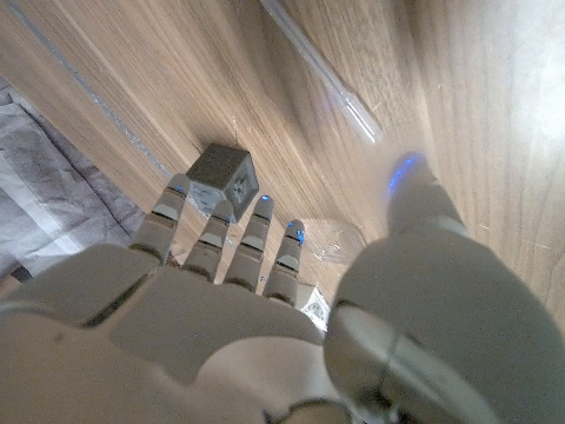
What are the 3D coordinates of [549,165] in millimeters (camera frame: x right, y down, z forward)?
(153, -24, 168)

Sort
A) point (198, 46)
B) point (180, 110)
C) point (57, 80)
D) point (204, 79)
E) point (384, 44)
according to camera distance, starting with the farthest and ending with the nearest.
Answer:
1. point (57, 80)
2. point (180, 110)
3. point (204, 79)
4. point (198, 46)
5. point (384, 44)

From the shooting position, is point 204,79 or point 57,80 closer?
point 204,79

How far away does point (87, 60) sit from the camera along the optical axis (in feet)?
0.952

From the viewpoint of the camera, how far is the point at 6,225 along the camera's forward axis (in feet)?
1.428

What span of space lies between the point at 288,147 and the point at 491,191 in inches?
6.06

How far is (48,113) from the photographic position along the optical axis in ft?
1.491

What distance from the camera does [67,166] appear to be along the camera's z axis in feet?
1.677

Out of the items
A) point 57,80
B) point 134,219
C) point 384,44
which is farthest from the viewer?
point 134,219

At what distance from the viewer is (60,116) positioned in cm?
43.9

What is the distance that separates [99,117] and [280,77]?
1.075 feet

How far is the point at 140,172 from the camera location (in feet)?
1.486

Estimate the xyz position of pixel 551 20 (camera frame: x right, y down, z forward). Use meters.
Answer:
(0.115, -0.076, 0.127)

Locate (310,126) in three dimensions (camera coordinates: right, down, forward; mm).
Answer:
(21, -64, 221)

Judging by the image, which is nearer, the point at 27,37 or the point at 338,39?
the point at 338,39

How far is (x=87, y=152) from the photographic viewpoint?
1.664 ft

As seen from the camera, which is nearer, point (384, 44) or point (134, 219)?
point (384, 44)

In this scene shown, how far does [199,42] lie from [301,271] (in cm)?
33.1

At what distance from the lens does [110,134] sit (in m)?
0.401

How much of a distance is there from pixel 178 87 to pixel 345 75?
167 millimetres

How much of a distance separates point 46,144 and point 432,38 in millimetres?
649

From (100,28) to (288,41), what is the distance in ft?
0.666

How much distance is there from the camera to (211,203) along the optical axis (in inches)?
11.13
